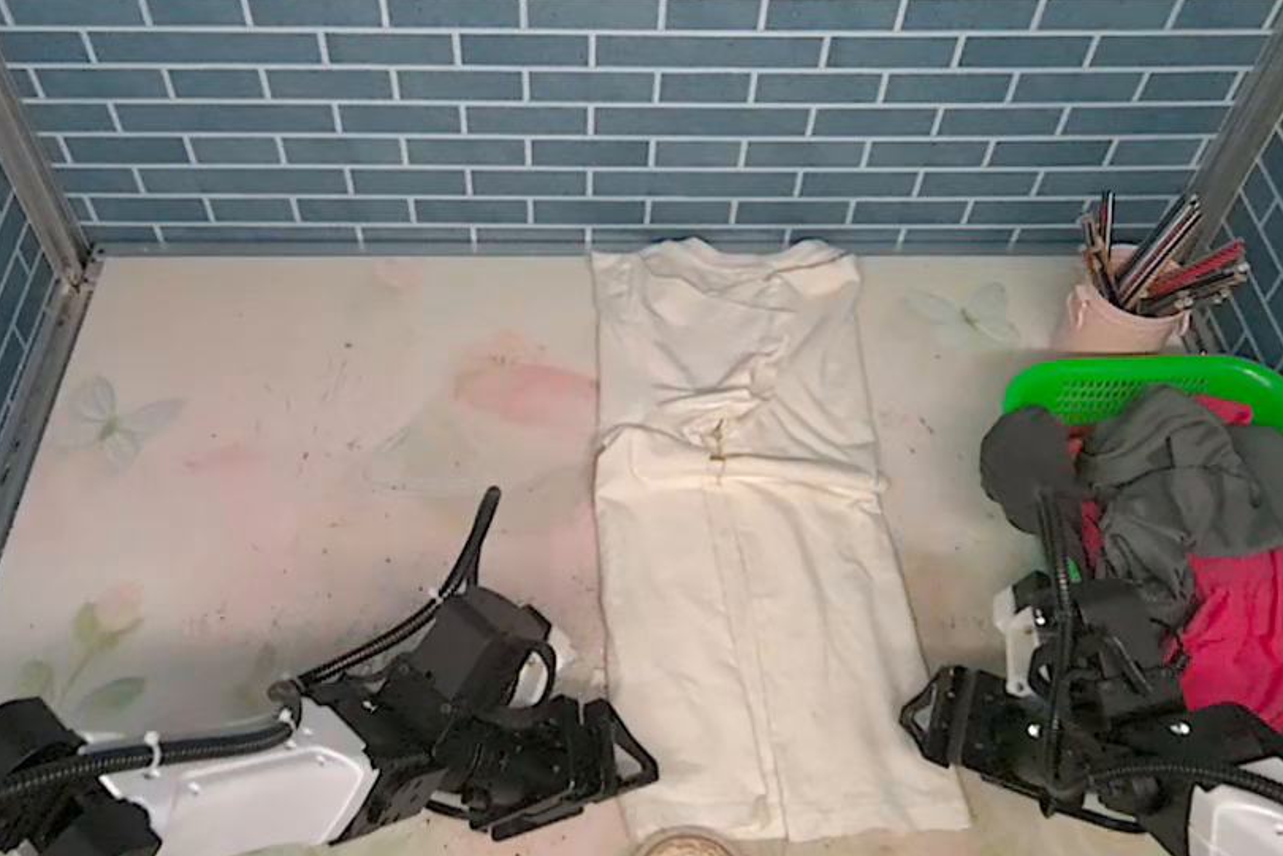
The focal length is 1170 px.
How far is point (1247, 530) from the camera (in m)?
0.889
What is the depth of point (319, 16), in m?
1.056
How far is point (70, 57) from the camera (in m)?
1.087
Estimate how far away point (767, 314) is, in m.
1.175
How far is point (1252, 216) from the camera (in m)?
1.167
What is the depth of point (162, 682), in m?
0.940
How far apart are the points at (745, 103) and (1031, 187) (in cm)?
33.3
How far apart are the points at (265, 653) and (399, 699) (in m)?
0.284
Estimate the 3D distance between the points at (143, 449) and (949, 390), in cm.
77.1
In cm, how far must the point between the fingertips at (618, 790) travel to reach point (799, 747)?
14.9
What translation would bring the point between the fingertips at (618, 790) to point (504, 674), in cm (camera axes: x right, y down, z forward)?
-7.4, -12.0, -13.1
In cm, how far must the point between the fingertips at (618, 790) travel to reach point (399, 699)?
22.5
